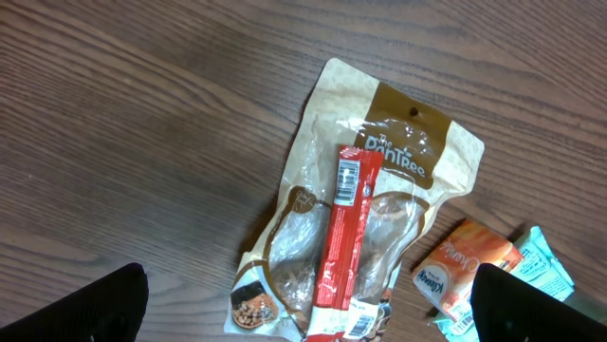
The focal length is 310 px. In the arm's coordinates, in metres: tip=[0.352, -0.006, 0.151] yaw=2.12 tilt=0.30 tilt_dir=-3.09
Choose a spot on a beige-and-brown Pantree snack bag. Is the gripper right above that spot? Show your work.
Beige-and-brown Pantree snack bag: pixel (363, 115)
Going straight down, the gripper lands at: (275, 175)
Gap right in the image ≈ 0.066 m
Gap up in the image ≈ 0.048 m
Image right, in the arm's axes = (cos(yaw), sin(yaw)) = (cos(2.12), sin(2.12)) = (-0.522, 0.853)
Image up, in the arm's axes = (-sin(yaw), cos(yaw)) = (-0.853, -0.522)
Move = gap right × image right + gap up × image up = 0.066 × (-0.522, 0.853) + 0.048 × (-0.853, -0.522) = (-0.075, 0.031) m
Target = tip + move = (0.352, -0.006) + (-0.075, 0.031) = (0.277, 0.025) m
Distance to move = √((-0.075)² + 0.031²) = 0.081 m
Lined up (within 0.02 m)? 0.081 ≥ 0.02, so no
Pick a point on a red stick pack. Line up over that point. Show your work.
Red stick pack: pixel (334, 324)
Going straight down, the gripper lands at: (275, 175)
Gap right in the image ≈ 0.044 m
Gap up in the image ≈ -0.114 m
Image right, in the arm's axes = (cos(yaw), sin(yaw)) = (cos(2.12), sin(2.12)) = (-0.522, 0.853)
Image up, in the arm's axes = (-sin(yaw), cos(yaw)) = (-0.853, -0.522)
Move = gap right × image right + gap up × image up = 0.044 × (-0.522, 0.853) + (-0.114) × (-0.853, -0.522) = (0.074, 0.097) m
Target = tip + move = (0.352, -0.006) + (0.074, 0.097) = (0.426, 0.091) m
Distance to move = √(0.074² + 0.097²) = 0.122 m
Lined up before moving (within 0.02 m)? 0.122 ≥ 0.02, so no
